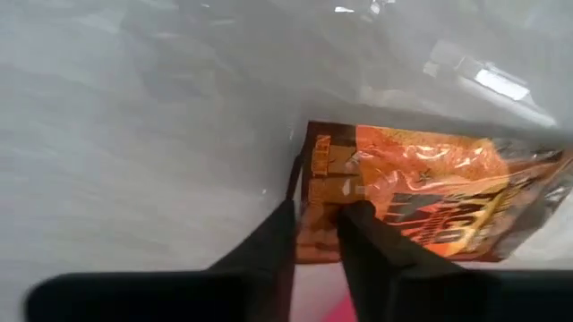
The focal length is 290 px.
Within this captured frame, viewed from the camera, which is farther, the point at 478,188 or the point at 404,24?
the point at 478,188

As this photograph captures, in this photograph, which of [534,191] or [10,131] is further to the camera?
[534,191]

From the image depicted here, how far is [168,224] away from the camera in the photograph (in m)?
0.133

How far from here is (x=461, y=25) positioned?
0.292 ft

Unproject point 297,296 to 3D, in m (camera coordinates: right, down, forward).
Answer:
(0.003, 0.083, 0.179)

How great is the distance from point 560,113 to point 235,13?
0.123m

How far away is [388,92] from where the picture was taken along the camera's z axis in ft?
0.330

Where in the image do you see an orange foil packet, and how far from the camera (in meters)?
(421, 191), 0.108 meters

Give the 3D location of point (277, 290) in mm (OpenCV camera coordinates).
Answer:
(-3, 27, 61)

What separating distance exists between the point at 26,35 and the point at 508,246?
8.05 inches

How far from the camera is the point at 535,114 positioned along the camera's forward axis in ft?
0.360

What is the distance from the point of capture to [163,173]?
11.5 centimetres

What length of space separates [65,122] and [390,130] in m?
0.112

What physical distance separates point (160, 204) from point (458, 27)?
12.9 centimetres

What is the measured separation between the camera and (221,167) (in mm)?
115

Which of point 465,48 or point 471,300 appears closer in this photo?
point 471,300

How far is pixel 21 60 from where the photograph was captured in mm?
87

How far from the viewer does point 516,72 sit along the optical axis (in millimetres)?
99
